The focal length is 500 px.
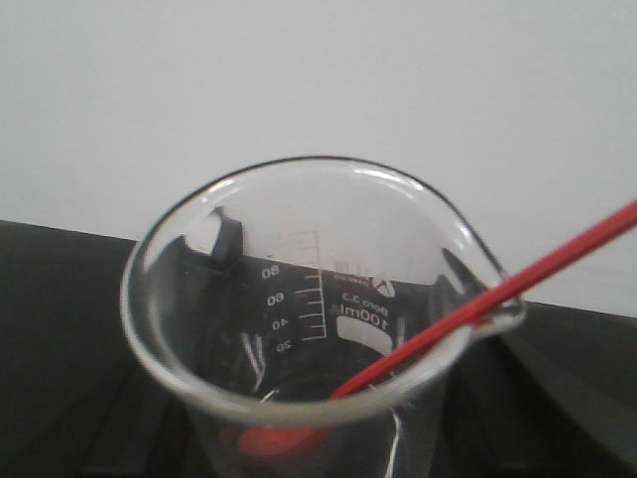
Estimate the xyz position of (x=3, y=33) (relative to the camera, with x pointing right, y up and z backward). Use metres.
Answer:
(-0.550, 0.359, -0.863)

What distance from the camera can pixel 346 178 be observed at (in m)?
0.12

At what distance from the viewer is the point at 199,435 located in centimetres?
9.6

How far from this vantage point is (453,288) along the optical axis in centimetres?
10.4

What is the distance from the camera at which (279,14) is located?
746 millimetres

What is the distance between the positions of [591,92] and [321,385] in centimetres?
72.1

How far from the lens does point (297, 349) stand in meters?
0.14

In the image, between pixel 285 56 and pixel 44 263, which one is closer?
pixel 285 56

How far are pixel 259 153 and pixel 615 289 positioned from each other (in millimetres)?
617

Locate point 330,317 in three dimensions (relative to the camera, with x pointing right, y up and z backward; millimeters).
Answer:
(3, -22, -138)

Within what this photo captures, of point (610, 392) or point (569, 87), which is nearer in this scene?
point (610, 392)

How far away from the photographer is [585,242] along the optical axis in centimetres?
8.9

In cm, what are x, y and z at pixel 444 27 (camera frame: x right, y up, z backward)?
(18.0, 30.2, -70.5)

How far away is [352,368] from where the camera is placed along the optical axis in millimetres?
139

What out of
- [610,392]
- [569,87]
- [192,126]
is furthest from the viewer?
[192,126]

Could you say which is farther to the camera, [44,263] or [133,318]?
[44,263]

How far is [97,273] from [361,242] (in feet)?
2.62

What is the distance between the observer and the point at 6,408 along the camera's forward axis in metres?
0.54

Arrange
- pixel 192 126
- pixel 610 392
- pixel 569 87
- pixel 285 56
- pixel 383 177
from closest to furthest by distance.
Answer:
pixel 383 177 < pixel 610 392 < pixel 569 87 < pixel 285 56 < pixel 192 126

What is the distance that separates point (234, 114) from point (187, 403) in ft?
2.56

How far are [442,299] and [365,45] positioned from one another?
0.70m

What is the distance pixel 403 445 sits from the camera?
93 millimetres

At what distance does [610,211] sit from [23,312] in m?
0.83
